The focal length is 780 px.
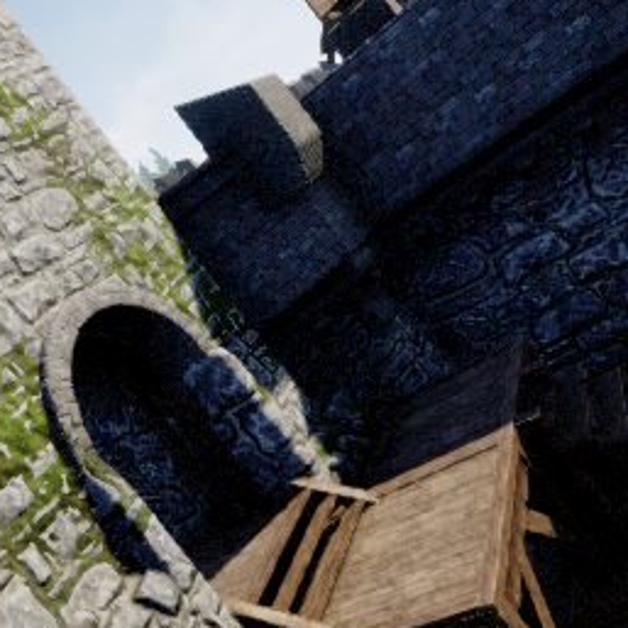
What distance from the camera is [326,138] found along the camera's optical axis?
46.5ft

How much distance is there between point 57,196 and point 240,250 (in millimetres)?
3423

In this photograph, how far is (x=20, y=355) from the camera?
7.77 metres

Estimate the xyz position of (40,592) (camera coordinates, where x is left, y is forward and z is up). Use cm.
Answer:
(242, 652, -247)

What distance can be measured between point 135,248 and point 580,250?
782cm

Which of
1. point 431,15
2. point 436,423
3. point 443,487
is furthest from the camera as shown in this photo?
point 431,15

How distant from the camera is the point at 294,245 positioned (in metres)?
12.7

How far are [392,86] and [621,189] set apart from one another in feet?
13.2

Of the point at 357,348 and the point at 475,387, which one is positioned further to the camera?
the point at 357,348

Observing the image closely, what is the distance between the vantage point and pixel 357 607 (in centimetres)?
823

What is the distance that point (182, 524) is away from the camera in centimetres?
1183

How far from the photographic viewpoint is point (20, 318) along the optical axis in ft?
26.4

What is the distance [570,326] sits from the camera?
14.9 m

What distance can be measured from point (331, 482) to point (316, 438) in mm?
798

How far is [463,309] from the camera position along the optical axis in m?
15.2

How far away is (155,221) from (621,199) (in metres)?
7.64

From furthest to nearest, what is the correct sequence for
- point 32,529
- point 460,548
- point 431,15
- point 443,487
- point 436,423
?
point 431,15 > point 436,423 > point 443,487 > point 460,548 > point 32,529

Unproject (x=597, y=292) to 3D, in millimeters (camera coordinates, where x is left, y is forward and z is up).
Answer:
(-4641, 14555, 342)

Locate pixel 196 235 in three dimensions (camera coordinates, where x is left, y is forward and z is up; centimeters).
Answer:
(188, 1211, 121)

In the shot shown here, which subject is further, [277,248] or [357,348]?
[357,348]

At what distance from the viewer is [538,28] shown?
12828 mm

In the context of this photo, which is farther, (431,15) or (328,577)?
(431,15)

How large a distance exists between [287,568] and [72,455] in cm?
357
